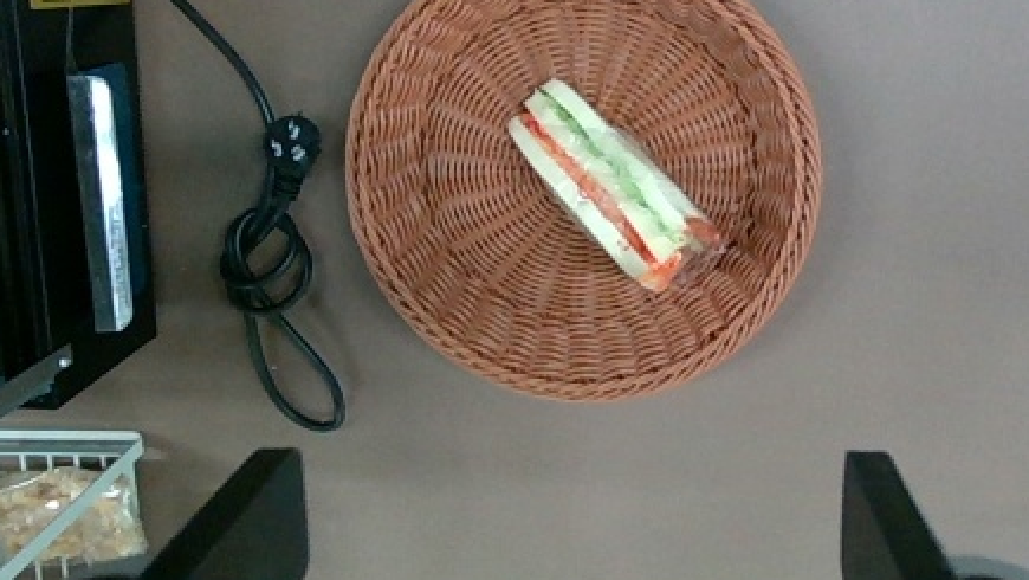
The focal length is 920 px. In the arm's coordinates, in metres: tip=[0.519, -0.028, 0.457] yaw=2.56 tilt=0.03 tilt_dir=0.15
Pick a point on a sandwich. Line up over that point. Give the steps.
Sandwich: at (599, 174)
Where the gripper would land: (641, 125)
Offset right in the image ≈ -0.023 m
Offset up in the image ≈ -0.018 m
Image right, in the arm's axes = (cos(yaw), sin(yaw)) = (cos(2.56), sin(2.56)) = (-0.836, 0.549)
Image up, in the arm's axes = (-sin(yaw), cos(yaw)) = (-0.549, -0.836)
Move = offset right × image right + offset up × image up = -0.023 × (-0.836, 0.549) + (-0.018) × (-0.549, -0.836) = (0.029, 0.002) m
New position = tip + move = (0.519, -0.028) + (0.029, 0.002) = (0.548, -0.026) m
Distance to move = √(0.029² + 0.002²) = 0.029 m
Lined up already (within 0.02 m)? 0.029 ≥ 0.02, so no
